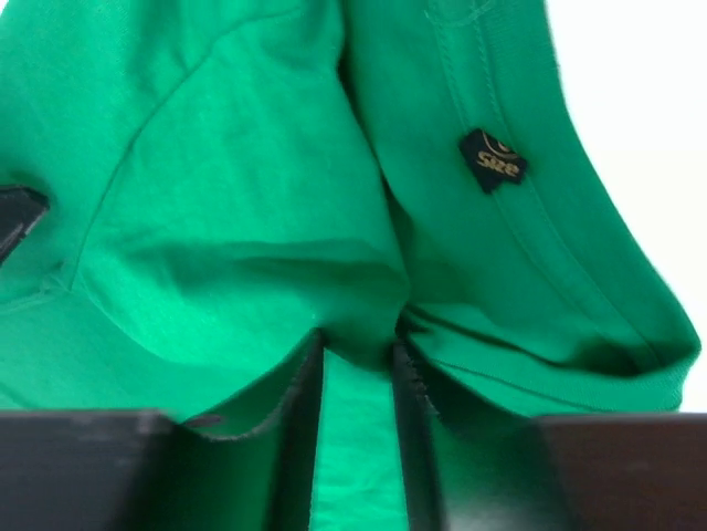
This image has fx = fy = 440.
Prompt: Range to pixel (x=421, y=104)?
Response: 11.6 cm or so.

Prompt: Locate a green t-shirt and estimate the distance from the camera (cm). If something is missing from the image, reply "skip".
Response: (x=221, y=221), 17.2 cm

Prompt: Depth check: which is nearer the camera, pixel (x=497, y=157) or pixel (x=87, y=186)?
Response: It's pixel (x=497, y=157).

